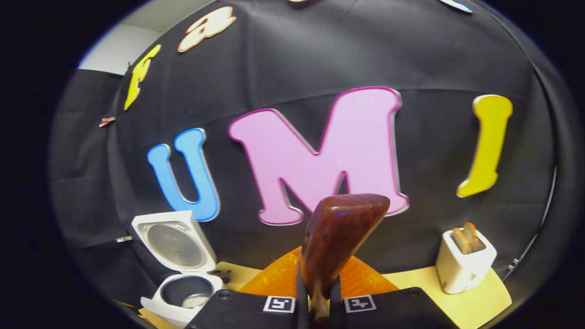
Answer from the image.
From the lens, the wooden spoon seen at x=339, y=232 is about 6.9 centimeters away.
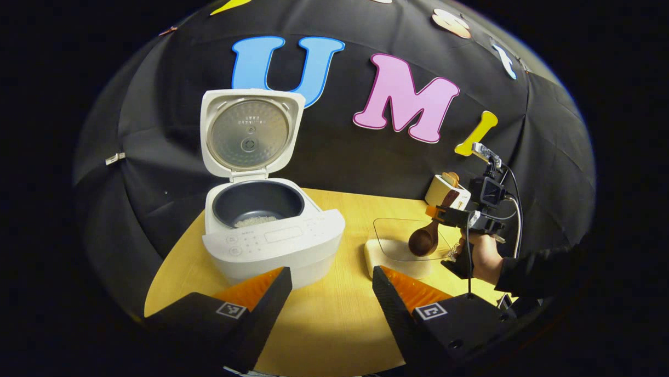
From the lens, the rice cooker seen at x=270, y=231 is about 22.4 centimeters away.
